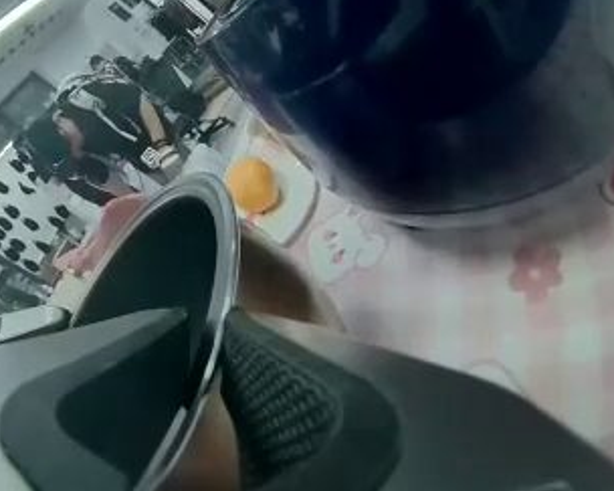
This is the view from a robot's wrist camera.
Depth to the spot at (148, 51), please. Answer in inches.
143.7

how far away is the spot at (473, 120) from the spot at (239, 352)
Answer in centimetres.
12.0

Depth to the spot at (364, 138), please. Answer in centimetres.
13.4

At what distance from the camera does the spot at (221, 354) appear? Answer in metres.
0.112

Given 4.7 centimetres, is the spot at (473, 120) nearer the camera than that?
No

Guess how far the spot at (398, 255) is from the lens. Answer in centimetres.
26.2

